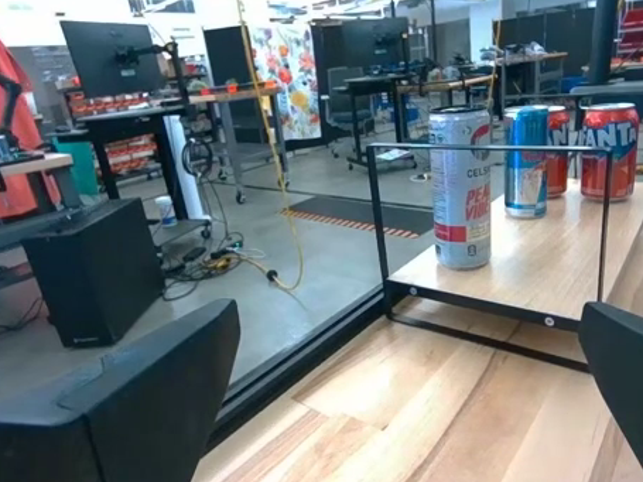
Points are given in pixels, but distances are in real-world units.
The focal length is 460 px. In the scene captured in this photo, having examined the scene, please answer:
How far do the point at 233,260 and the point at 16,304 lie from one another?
118.6 centimetres

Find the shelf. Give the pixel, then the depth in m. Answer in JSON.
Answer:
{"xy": [536, 270], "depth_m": 0.419}

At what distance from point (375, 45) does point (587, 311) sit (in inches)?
182.54

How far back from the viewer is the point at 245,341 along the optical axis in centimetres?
202.0

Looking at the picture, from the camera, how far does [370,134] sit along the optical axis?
215.55 inches

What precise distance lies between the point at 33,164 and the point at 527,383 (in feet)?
6.399

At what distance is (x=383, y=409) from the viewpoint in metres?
0.343

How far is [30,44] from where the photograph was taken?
3717mm

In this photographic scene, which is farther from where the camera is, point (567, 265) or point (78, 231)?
point (78, 231)

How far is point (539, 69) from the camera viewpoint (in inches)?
153.69

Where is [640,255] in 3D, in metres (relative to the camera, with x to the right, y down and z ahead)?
(0.386, 0.017, 0.512)

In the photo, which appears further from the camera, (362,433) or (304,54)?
(304,54)

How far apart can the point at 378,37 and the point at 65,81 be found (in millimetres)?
2646

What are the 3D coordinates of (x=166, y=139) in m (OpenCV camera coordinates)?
(-0.960, -0.636, 2.967)

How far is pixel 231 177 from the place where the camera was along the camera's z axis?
5.027 m

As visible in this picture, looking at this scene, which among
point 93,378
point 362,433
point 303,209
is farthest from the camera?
point 303,209

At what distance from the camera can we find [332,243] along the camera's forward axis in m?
2.979

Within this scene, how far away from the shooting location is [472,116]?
40.2 cm
